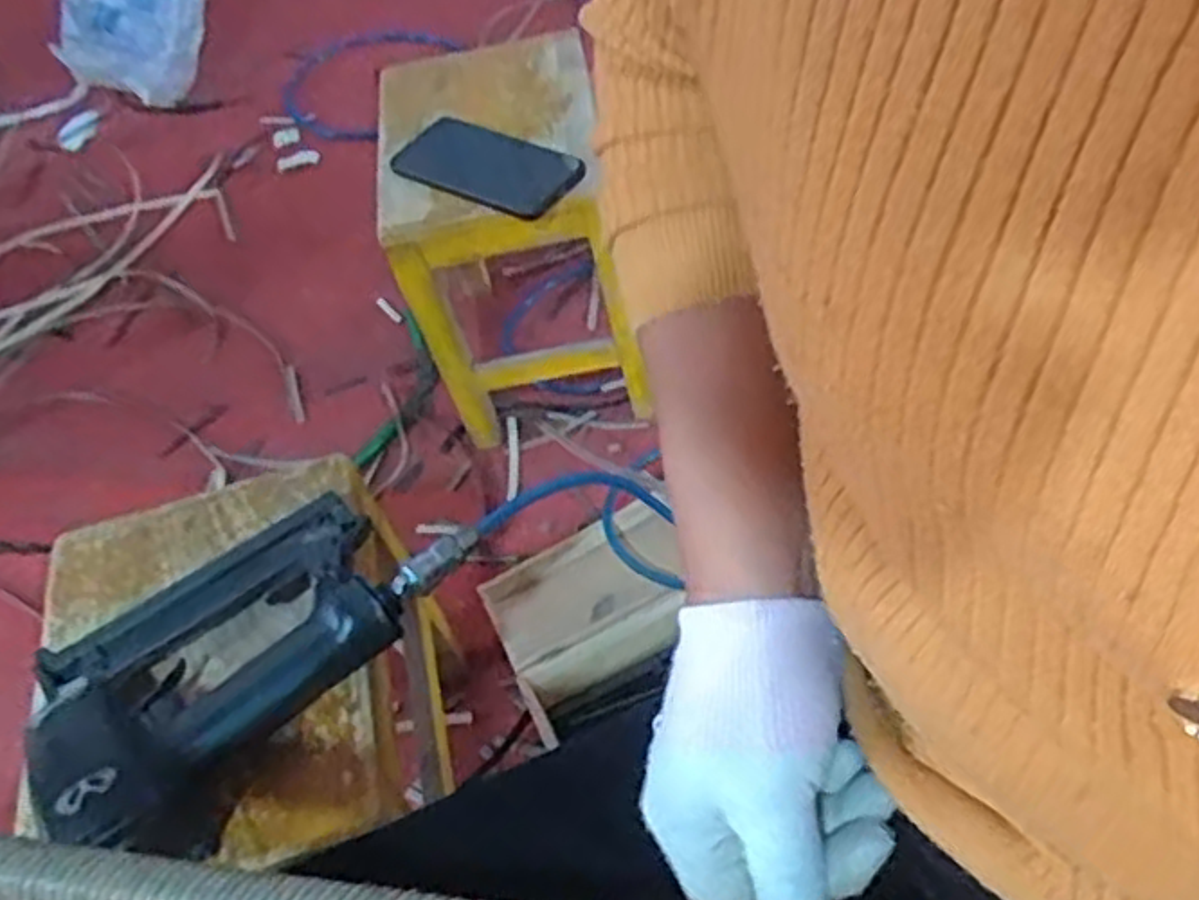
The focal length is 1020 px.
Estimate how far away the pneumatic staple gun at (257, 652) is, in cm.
56.7
